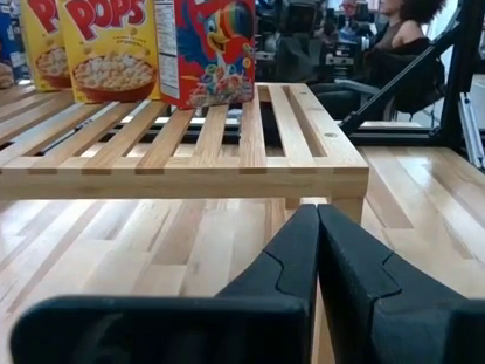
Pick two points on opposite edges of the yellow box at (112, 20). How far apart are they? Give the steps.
True size ≈ 7.0 cm
Endpoints: (62, 25), (153, 17)
Apparent size = √((153 − 62)² + (25 − 17)²) = 91 px
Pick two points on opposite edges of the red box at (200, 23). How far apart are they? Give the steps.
True size ≈ 7.8 cm
Endpoints: (157, 26), (254, 21)
Apparent size = √((254 − 157)² + (26 − 21)²) = 97 px
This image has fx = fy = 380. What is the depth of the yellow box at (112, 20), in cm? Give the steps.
Depth = focal length × true size ÷ apparent size = 380 × 7.0 ÷ 91 = 29.2 cm
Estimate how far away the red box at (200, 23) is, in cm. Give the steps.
Depth = focal length × true size ÷ apparent size = 380 × 7.8 ÷ 97 = 30.6 cm
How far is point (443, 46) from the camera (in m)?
0.711
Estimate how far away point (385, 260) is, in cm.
7.1
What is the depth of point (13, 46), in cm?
33.9
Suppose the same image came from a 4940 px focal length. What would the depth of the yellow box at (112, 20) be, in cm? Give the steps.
Depth = focal length × true size ÷ apparent size = 4940 × 7.0 ÷ 91 = 380.0 cm
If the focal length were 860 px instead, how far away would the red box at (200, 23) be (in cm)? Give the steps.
Depth = focal length × true size ÷ apparent size = 860 × 7.8 ÷ 97 = 69.2 cm
